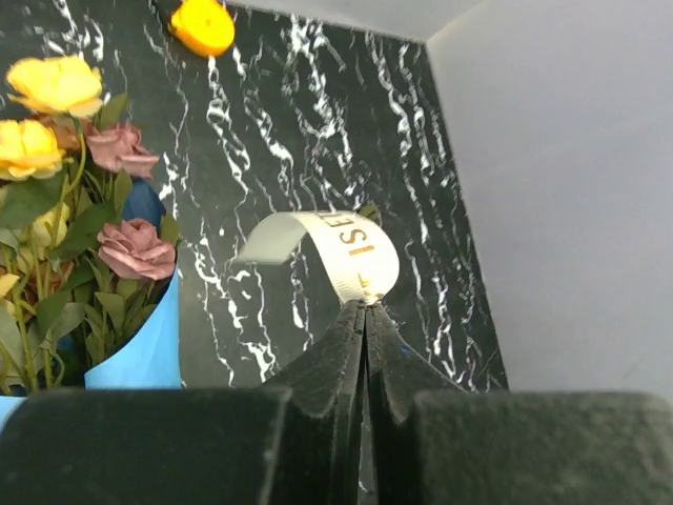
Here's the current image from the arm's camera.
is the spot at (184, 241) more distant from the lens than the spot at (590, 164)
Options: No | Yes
No

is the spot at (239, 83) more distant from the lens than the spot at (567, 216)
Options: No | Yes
No

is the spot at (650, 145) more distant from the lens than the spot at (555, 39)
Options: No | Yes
No

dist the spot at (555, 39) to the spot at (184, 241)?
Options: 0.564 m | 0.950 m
0.564 m

